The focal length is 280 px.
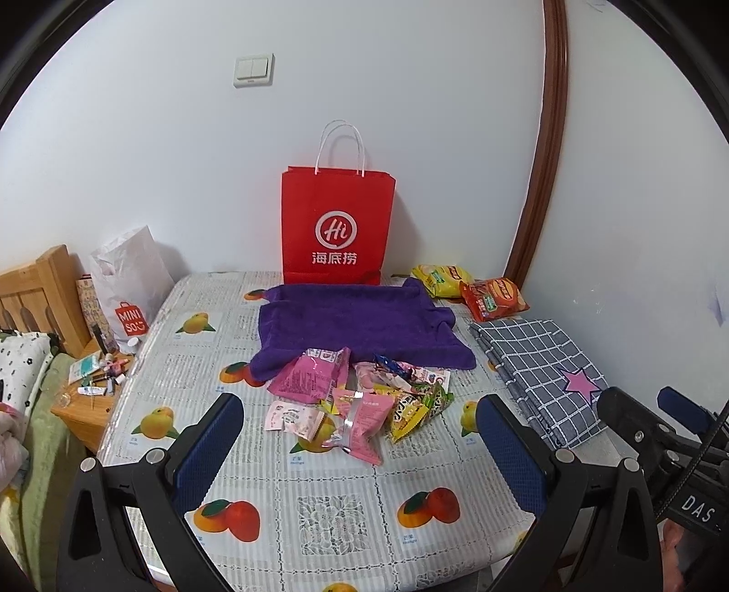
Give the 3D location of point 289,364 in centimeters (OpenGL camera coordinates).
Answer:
(-10.6, -7.3, -41.0)

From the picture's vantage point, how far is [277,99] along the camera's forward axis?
18.17 inches

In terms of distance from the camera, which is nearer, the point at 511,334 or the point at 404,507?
the point at 404,507

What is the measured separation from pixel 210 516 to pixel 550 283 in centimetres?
93.0

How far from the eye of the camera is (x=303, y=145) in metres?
0.541

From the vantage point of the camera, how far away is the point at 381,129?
54.5 centimetres

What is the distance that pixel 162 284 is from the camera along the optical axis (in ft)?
1.887

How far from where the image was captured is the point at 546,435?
35.4cm

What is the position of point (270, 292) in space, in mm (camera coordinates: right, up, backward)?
(-189, 52, -571)

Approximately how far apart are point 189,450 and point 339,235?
541 millimetres

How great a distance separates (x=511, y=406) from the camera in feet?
1.384

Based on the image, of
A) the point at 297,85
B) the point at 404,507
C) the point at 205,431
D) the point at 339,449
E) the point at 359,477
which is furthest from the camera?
the point at 297,85

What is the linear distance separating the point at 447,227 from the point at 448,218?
0.088 ft

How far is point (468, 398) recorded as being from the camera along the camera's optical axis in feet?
1.423

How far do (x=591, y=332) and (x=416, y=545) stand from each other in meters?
0.641

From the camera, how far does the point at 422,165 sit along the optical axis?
61.1 cm

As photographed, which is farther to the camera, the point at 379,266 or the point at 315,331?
the point at 379,266

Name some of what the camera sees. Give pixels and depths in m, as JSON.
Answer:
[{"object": "red bag", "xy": [337, 228], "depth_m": 0.555}, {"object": "table", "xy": [319, 510], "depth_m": 0.268}, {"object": "purple towel", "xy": [360, 324], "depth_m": 0.561}]
